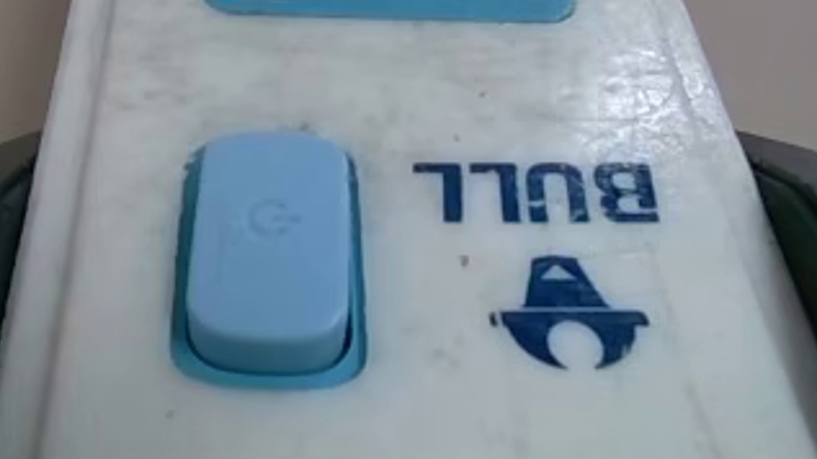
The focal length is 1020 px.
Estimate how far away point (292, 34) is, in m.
0.088
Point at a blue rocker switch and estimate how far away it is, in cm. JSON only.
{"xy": [271, 223], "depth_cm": 7.1}
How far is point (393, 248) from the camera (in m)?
0.073
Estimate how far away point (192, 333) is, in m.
0.066
